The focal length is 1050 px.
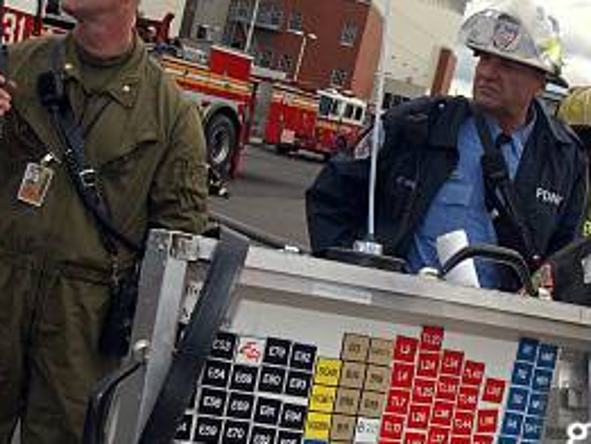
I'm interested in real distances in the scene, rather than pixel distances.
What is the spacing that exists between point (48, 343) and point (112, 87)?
75 cm

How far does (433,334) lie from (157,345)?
445mm

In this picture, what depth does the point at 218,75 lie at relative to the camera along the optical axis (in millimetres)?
18584

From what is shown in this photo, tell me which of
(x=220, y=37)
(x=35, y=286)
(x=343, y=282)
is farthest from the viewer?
(x=220, y=37)

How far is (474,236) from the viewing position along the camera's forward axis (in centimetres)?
345

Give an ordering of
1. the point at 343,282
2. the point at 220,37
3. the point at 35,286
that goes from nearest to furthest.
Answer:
the point at 343,282 < the point at 35,286 < the point at 220,37

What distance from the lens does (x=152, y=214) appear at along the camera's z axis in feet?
10.4

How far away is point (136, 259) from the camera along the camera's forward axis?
3122 mm

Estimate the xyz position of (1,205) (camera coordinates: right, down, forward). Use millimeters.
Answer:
(-824, -43, 3079)

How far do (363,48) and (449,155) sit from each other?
6105 cm

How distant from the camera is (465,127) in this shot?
3.52 metres

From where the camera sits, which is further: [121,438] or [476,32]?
[476,32]

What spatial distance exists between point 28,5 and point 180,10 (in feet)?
87.0

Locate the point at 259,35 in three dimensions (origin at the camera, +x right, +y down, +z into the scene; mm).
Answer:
(-2132, -11508, 66597)

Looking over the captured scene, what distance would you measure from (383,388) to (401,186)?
1937mm

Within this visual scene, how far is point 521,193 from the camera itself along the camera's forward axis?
11.6 feet

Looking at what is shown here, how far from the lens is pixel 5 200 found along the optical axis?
308cm

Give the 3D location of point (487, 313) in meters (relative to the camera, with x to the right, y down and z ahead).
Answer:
(0.29, 0.14, 1.57)

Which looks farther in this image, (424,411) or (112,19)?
(112,19)

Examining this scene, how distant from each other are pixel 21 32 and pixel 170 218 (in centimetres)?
1122

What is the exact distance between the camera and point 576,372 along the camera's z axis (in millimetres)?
1685

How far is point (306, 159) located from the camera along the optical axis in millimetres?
32891

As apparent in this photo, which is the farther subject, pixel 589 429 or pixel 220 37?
pixel 220 37
